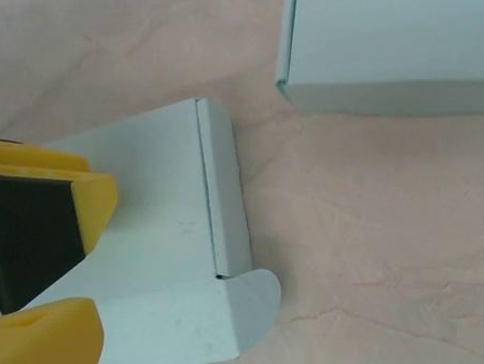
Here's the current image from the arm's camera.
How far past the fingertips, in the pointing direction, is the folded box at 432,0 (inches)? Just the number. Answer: 6.6
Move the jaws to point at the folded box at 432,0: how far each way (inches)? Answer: right 2.6 and up 1.9
